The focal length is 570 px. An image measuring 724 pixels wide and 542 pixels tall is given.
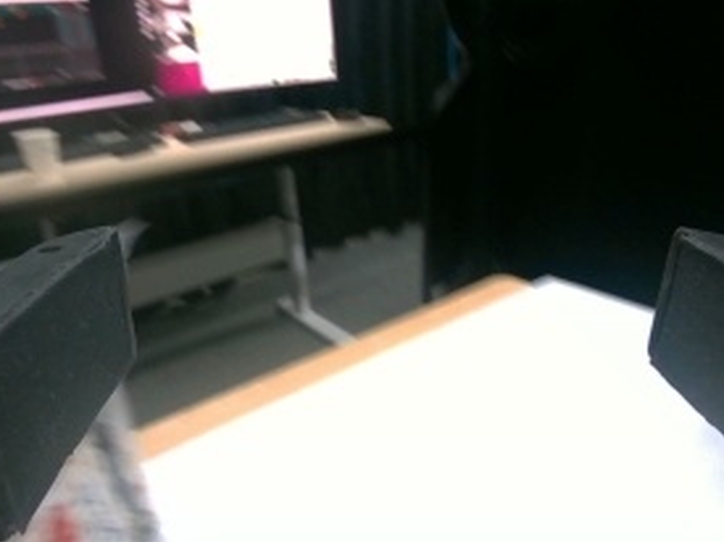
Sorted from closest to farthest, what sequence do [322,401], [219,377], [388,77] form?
[322,401], [219,377], [388,77]

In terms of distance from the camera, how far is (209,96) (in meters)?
1.709

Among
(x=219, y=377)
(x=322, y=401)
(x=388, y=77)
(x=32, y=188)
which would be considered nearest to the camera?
(x=322, y=401)

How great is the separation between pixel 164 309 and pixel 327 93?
109.7 cm

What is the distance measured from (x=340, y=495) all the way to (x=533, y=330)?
12.00 inches

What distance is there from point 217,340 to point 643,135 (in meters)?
1.469

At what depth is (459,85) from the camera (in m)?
1.408

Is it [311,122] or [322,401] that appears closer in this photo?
[322,401]

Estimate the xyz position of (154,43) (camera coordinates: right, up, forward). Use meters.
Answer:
(-0.581, 0.635, 1.579)

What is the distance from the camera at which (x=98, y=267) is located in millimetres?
84

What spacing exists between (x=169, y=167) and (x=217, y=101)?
33.12 inches

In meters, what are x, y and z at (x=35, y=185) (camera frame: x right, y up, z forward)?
(-0.665, 0.174, 1.150)

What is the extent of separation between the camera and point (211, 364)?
186.5 cm

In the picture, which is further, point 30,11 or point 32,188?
point 30,11

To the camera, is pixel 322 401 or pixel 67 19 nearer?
pixel 322 401

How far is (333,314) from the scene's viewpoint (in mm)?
2123

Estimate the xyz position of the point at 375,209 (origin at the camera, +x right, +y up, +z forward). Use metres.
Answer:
(0.062, 0.299, 2.768)

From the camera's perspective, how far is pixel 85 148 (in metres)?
1.433

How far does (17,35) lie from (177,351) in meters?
1.049

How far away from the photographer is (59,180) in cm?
118.9

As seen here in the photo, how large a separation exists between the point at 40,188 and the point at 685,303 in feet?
4.145

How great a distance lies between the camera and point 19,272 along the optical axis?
0.076 meters

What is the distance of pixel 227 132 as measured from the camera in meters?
1.548
